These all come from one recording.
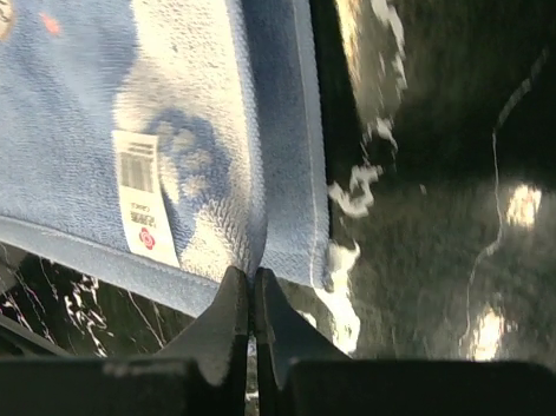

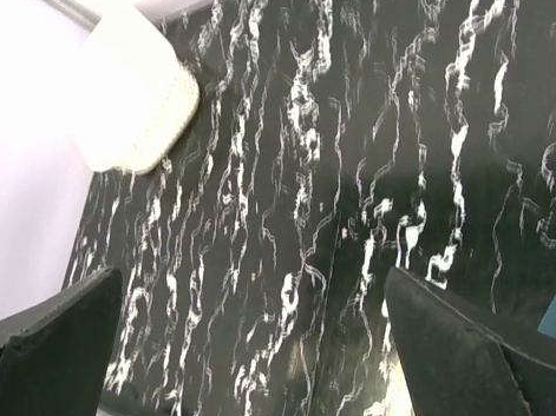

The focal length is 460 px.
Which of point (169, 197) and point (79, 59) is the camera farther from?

Point (79, 59).

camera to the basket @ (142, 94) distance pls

The camera is 85.6 cm from the basket @ (142, 94).

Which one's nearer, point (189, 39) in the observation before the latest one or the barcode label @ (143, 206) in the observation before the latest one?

Should be point (189, 39) in the observation before the latest one.

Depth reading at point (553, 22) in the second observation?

Estimated at 46.4 cm.

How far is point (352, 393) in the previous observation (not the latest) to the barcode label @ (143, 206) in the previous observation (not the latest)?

Straight line: 16.8 cm.

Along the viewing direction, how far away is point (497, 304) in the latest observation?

41.5 cm from the camera.

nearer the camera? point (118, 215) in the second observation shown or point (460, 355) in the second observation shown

Point (460, 355) in the second observation shown, I think.

